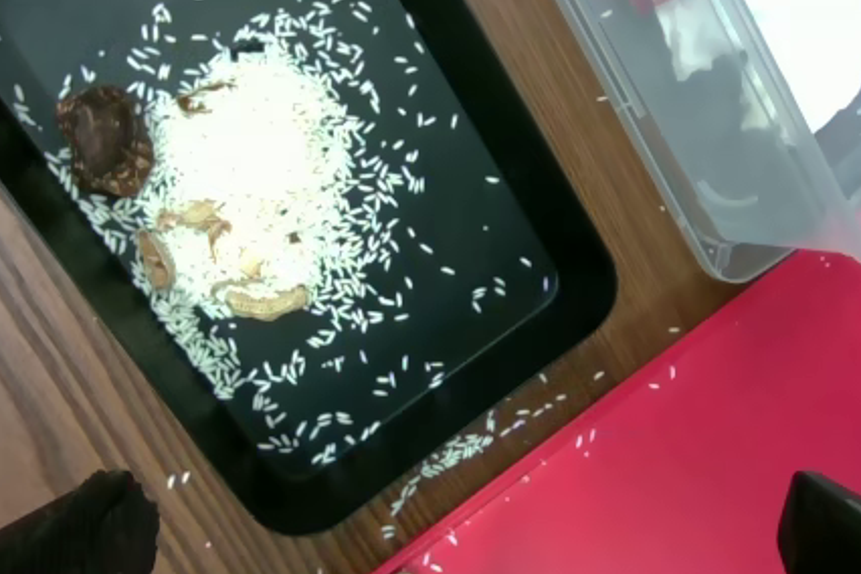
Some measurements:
The lateral and vertical move bringing the gripper in line with the black tray @ [13, 19] is 7.1 inches to the left and 2.0 inches up.
